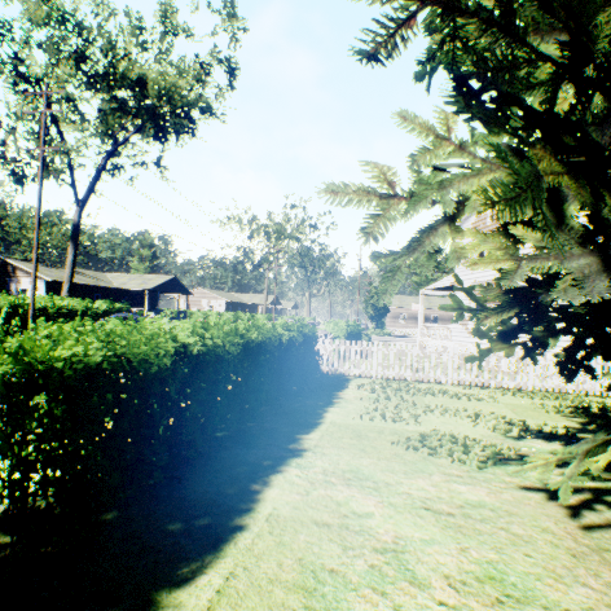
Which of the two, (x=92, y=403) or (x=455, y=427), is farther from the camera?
(x=455, y=427)

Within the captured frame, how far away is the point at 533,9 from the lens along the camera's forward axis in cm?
414

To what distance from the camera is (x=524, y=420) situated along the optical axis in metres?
8.72

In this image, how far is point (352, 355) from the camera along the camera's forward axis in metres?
14.5

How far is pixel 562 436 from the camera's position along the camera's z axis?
778 centimetres

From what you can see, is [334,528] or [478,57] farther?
[334,528]

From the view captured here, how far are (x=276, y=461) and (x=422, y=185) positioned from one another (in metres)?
4.02

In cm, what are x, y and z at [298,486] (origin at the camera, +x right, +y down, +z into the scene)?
(-8, 215, 490)

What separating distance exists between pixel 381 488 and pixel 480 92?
605cm

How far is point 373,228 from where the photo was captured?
4.45m

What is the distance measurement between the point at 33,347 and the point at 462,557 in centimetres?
383

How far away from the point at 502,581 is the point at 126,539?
3.14 m

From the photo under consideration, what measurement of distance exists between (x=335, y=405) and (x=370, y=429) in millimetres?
1983

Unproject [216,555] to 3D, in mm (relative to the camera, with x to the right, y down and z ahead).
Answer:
(-730, 2072, 3402)

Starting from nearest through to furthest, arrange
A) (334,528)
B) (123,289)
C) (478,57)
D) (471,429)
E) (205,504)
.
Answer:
(478,57), (334,528), (205,504), (471,429), (123,289)

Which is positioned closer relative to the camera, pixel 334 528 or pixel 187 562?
pixel 187 562

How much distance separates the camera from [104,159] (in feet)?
93.4

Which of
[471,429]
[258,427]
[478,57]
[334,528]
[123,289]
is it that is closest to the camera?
[478,57]

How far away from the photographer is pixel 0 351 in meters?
2.80

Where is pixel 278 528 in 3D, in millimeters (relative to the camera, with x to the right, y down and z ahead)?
(-248, 2114, 3887)

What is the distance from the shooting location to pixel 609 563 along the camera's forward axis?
3.55 metres

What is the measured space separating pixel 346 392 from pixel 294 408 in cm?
265

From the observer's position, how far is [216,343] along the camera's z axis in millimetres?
5865
